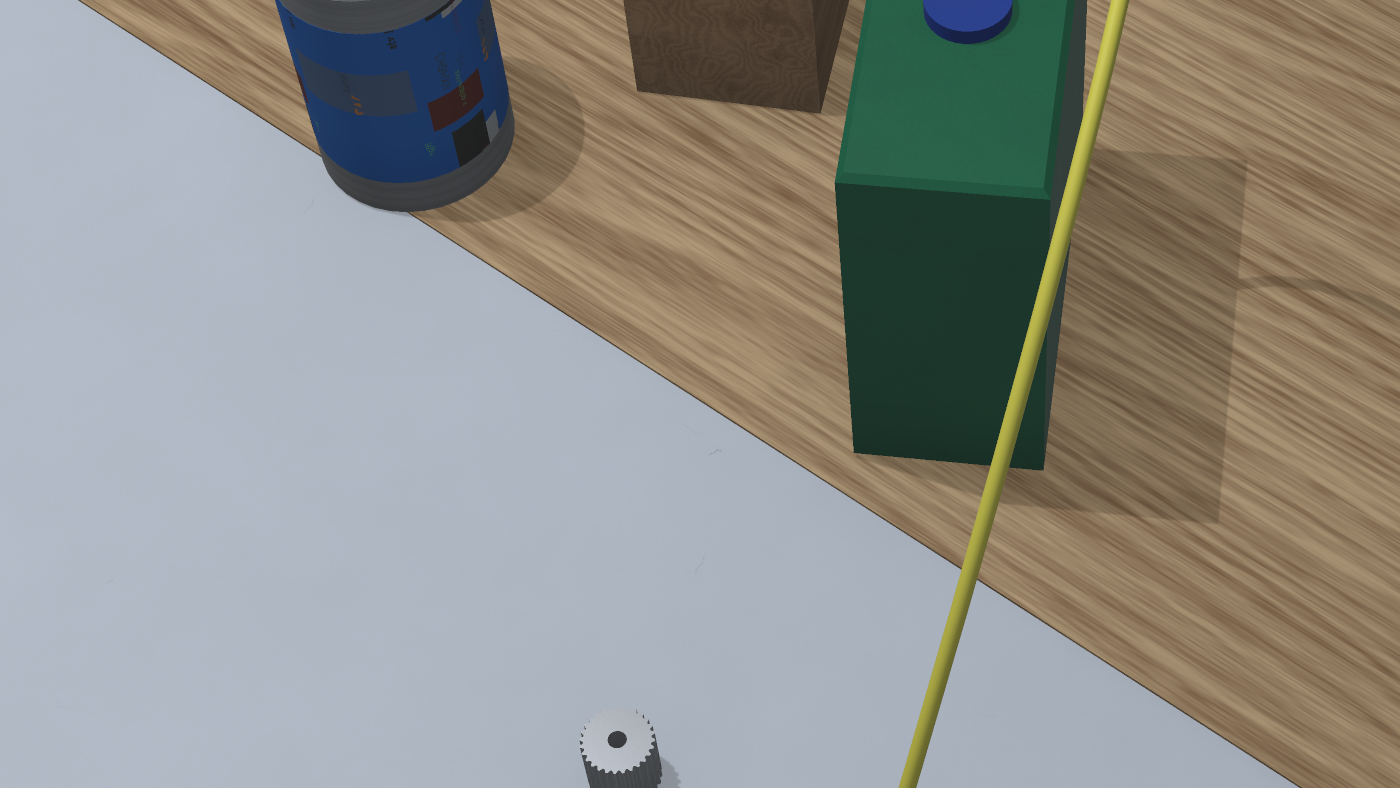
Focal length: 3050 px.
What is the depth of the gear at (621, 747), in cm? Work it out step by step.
Real size ≈ 2.1 cm
Edges: (580, 747), (657, 747)
Size in pixels = 657 − 580 = 77 px
Depth = focal length × real size / size in pixels = 3050 × 2.1 / 77 = 83.2 cm
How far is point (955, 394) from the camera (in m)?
0.85
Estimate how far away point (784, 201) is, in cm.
94.4
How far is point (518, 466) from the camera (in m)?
0.90
